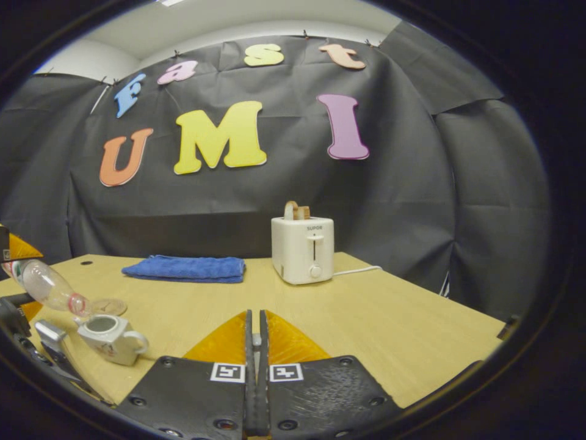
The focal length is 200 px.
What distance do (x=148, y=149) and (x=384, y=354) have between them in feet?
3.426

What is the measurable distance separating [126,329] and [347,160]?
76.5cm

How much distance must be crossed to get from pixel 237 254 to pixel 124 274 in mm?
410

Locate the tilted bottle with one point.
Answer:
[45,286]

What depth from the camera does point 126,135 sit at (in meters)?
0.652

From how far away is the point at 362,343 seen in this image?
21.2 cm

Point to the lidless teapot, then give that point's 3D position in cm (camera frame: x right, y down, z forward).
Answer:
(110, 333), at (-17.8, 12.8, 10.4)

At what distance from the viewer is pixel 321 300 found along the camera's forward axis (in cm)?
36.3

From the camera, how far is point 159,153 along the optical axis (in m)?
0.671

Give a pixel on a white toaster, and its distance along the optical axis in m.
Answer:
[302, 249], 0.445 m

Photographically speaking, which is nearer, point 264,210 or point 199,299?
point 199,299

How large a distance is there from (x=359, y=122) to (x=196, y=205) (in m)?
0.711

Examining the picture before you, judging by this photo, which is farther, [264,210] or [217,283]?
[264,210]

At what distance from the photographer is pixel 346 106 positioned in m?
0.649

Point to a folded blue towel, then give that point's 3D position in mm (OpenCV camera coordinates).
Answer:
(184,269), at (-287, 146, 464)

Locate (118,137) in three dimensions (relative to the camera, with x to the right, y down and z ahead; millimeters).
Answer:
(-822, -513, 638)

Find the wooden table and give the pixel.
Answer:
(384,330)

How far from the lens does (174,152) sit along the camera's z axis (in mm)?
675

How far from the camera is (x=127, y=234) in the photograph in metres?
0.654

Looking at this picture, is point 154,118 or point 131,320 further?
point 154,118

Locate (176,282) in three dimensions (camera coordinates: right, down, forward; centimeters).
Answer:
(-29.5, 17.9, 43.2)

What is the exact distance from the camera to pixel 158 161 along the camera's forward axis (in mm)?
670
